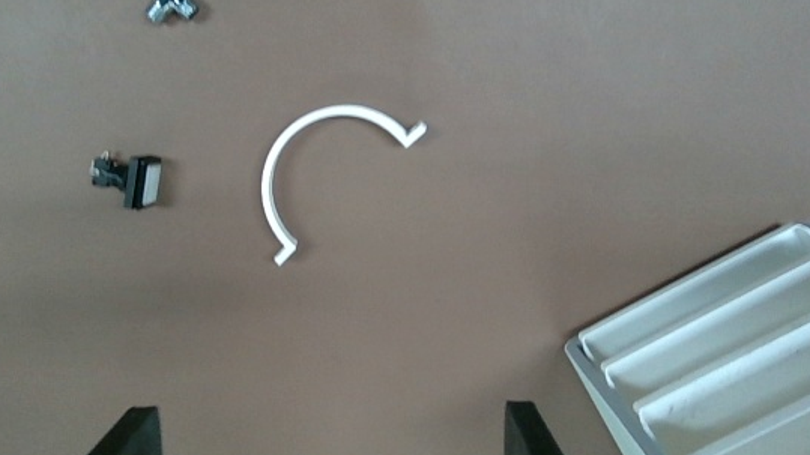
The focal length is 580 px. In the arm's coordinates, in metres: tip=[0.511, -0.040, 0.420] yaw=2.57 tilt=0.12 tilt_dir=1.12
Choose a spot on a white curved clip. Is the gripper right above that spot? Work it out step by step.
White curved clip: pixel (406, 137)
Spot straight below the gripper: (355, 169)
Gap right in the picture ~ 0.049 m
Gap up in the picture ~ 0.033 m
Picture right, in the arm's axes = (cos(yaw), sin(yaw)) = (cos(2.57), sin(2.57)) = (-0.841, 0.541)
Picture up, in the arm's axes = (-sin(yaw), cos(yaw)) = (-0.541, -0.841)
Move = gap right * picture right + gap up * picture up = 0.049 * (-0.841, 0.541) + 0.033 * (-0.541, -0.841) = (-0.059, -0.001) m
New position = tip + move = (0.511, -0.040) + (-0.059, -0.001) = (0.452, -0.041) m
Distance to move = sqrt((-0.059)**2 + (-0.001)**2) = 0.059 m
Lined up (within 0.02 m)? 0.059 >= 0.02, so no
